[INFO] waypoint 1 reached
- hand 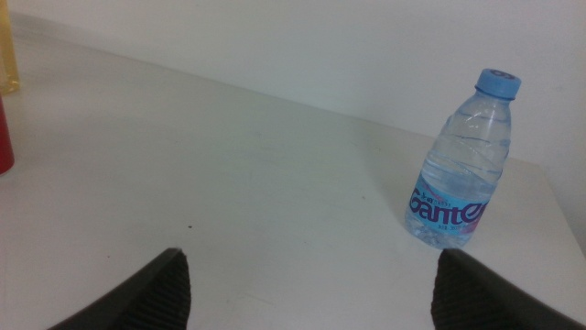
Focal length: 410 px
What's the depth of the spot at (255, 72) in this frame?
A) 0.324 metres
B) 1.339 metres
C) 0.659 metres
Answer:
C)
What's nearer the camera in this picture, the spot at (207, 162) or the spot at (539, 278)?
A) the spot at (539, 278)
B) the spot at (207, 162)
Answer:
A)
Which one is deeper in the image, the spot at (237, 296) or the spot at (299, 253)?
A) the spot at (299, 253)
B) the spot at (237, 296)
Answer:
A)
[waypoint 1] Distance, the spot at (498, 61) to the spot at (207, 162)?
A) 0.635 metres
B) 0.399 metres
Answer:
B)
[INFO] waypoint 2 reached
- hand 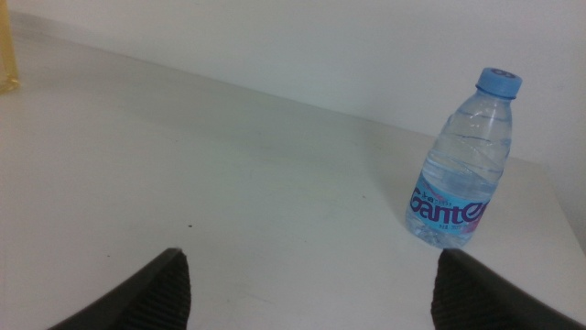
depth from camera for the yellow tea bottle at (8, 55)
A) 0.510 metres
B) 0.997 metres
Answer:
A)
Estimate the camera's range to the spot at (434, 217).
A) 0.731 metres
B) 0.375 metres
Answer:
B)
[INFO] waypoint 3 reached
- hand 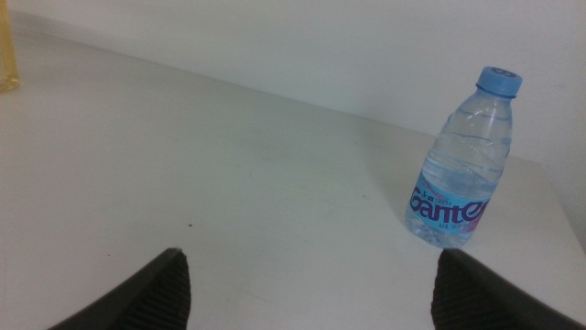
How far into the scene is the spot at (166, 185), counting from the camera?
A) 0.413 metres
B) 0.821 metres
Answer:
A)
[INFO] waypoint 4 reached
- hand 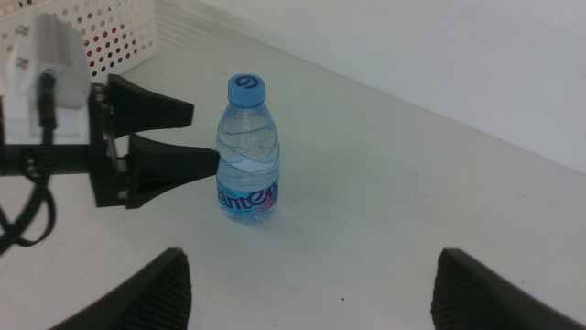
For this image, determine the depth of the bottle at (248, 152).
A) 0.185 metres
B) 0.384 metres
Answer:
B)
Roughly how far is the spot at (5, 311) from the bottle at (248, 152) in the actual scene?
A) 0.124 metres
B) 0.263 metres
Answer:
B)
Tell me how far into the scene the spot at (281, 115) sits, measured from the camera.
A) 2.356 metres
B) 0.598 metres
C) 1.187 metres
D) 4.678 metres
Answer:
B)
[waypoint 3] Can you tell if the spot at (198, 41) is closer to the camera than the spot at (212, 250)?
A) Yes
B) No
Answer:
B)
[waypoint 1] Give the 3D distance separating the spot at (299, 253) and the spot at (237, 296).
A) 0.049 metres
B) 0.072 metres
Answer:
B)
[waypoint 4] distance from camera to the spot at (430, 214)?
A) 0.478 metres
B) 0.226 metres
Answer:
A)
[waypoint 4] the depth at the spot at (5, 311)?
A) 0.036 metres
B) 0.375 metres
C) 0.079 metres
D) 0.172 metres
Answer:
B)
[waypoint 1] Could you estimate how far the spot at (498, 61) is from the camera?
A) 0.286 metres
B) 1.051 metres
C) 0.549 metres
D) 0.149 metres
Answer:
C)
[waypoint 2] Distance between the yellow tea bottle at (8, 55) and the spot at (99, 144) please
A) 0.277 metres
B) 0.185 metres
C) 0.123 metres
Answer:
B)
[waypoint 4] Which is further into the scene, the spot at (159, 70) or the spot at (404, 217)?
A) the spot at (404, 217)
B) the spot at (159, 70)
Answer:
B)
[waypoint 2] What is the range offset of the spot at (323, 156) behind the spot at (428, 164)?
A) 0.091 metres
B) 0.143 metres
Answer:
B)
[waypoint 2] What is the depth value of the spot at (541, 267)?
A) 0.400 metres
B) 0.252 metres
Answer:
A)
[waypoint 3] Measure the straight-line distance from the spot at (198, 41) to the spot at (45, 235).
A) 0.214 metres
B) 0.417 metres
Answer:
B)
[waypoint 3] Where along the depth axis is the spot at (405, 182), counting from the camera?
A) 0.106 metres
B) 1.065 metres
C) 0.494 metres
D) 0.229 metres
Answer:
C)
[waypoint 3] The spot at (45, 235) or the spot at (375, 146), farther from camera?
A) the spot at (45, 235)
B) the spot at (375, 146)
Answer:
B)
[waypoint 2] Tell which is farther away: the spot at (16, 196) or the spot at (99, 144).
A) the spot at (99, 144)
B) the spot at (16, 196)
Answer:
A)
